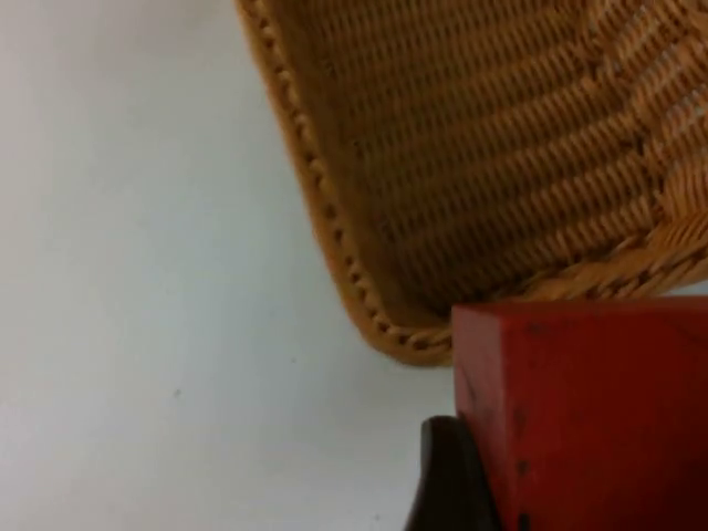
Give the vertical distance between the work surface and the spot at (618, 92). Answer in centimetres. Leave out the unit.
1.6
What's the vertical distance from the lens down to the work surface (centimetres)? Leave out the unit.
31.0
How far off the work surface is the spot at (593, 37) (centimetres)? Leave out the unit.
1.8
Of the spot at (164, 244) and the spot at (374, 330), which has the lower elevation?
spot at (164, 244)
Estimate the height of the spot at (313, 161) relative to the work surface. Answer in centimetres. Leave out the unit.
6.2
